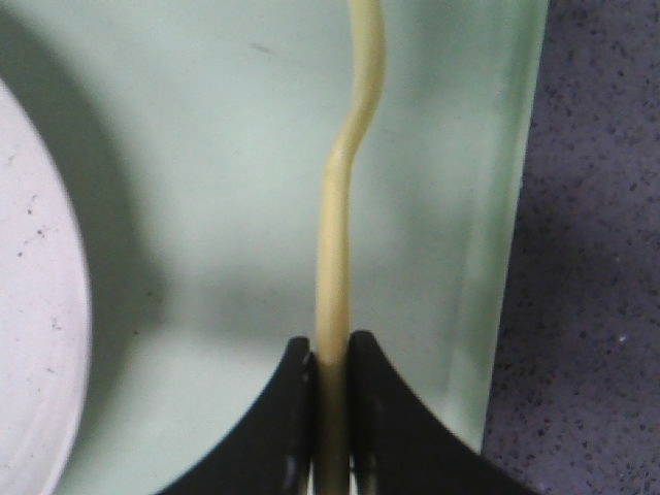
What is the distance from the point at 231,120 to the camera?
0.159 meters

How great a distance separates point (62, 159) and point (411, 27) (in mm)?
116

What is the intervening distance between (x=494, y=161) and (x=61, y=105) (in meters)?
0.135

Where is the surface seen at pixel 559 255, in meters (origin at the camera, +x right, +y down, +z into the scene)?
(0.077, 0.007, 0.169)

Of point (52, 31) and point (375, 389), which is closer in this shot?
point (375, 389)

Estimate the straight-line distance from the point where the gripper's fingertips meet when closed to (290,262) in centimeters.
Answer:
5.3

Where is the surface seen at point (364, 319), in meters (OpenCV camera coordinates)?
(0.012, 0.027, 0.164)

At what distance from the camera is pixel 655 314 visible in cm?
17.2

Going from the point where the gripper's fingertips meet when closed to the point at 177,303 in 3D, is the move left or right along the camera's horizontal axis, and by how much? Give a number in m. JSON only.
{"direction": "left", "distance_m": 0.050}

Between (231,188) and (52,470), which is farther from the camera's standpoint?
(231,188)

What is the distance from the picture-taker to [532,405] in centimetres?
17.1

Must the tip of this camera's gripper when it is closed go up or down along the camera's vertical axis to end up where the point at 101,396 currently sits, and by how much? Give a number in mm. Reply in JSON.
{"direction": "down", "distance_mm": 19}

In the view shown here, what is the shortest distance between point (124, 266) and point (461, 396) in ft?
0.371

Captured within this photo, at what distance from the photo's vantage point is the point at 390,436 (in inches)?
2.89

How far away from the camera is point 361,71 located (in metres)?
0.155

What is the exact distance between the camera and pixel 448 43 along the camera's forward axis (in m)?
0.162

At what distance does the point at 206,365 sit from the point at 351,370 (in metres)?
0.080

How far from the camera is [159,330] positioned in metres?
0.161

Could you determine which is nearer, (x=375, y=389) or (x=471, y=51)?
(x=375, y=389)

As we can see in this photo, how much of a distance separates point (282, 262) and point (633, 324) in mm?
119

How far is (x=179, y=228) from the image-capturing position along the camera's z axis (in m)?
0.160

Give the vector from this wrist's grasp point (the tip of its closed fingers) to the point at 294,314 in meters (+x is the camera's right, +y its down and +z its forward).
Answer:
(-0.013, -0.007, 0.046)

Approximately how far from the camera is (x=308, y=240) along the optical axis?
6.38 inches

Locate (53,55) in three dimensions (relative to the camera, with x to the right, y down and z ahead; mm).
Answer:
(-83, -55, 155)

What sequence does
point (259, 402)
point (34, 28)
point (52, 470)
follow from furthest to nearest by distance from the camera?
point (34, 28) → point (52, 470) → point (259, 402)

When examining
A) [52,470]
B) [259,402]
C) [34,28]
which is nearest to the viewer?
[259,402]
